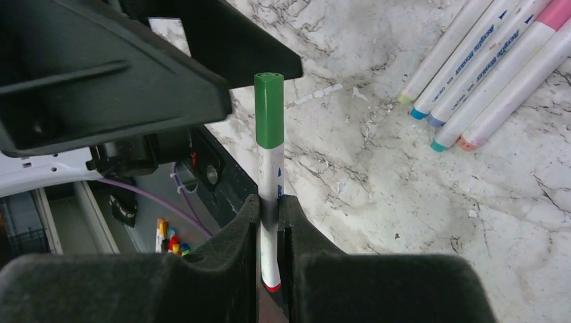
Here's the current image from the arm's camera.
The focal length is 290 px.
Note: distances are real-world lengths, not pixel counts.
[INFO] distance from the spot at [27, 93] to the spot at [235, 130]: 29.9 cm
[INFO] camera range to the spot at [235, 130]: 40.2 cm
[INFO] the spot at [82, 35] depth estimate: 9.5 cm
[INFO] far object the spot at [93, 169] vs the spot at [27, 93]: the spot at [93, 169]
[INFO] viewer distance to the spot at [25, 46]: 10.2 cm
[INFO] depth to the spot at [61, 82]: 9.9 cm
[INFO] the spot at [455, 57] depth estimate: 18.9 cm
